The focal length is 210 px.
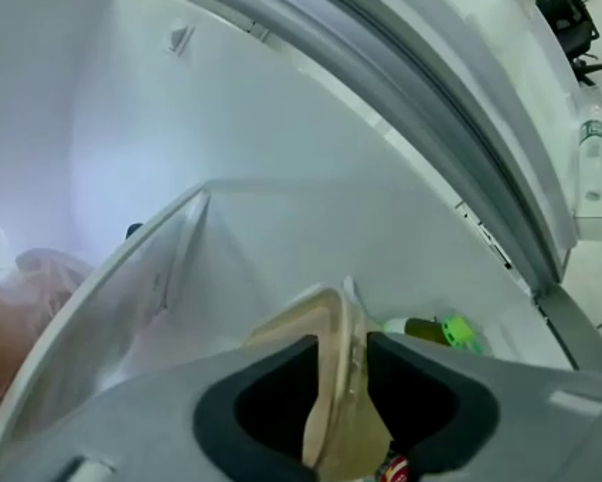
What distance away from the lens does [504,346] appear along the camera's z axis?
25.4cm

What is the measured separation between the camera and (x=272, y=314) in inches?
12.61

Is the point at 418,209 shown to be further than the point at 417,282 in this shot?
No

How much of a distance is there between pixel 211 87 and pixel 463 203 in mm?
278

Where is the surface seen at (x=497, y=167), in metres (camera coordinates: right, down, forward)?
(0.196, -0.075, 0.152)

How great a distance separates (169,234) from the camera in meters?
0.217

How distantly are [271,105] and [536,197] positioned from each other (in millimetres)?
319

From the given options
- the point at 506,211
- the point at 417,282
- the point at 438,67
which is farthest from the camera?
the point at 417,282

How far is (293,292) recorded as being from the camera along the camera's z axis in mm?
290

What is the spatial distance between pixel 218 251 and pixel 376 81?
24.8 cm

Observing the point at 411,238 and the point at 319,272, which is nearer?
the point at 411,238

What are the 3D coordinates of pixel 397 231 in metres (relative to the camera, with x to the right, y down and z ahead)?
(0.105, -0.010, 0.217)

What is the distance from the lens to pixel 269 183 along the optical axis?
0.208 m

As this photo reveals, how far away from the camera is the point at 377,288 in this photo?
0.268 m

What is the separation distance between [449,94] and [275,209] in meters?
0.197

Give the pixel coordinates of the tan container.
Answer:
(333,406)

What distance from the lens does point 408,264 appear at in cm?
24.0

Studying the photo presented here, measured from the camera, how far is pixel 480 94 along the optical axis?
0.127 metres
